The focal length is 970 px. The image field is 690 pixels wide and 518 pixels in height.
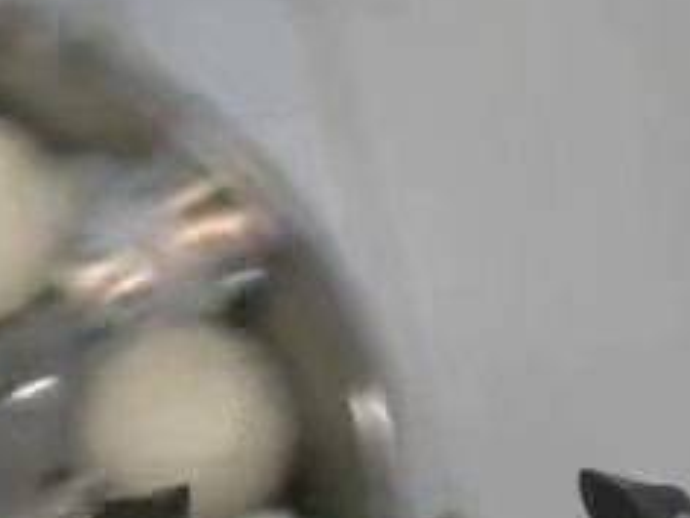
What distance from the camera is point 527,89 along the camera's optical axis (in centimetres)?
60.7

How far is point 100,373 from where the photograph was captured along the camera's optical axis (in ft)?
1.06

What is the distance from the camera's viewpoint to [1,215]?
0.31 metres

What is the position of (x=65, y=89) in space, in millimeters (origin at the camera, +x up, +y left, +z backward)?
(59, 98, -339)

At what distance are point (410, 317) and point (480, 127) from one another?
5.51 inches

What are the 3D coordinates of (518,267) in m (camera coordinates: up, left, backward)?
(-0.006, -0.108, -0.601)

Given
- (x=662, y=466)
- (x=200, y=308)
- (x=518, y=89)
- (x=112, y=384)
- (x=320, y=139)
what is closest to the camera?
(x=112, y=384)

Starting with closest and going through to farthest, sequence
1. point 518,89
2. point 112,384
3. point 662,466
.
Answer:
point 112,384, point 662,466, point 518,89

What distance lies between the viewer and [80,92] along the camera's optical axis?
34.1 centimetres

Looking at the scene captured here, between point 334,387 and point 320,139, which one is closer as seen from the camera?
point 334,387

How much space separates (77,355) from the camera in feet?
1.09

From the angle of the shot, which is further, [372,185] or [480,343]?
[372,185]

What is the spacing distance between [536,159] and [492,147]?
0.04 meters

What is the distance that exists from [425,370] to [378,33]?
10.20 inches

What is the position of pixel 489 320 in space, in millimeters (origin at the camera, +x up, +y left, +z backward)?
(-39, -93, -618)

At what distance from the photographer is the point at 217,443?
0.30m

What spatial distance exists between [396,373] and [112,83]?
1.165 feet

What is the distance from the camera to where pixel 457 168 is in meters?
0.65

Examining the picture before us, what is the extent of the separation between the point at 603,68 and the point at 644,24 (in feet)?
0.11

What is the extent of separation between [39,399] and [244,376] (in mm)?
69

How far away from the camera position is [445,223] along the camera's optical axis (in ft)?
2.15

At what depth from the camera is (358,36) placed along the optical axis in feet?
2.47

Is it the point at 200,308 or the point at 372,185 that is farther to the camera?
the point at 372,185
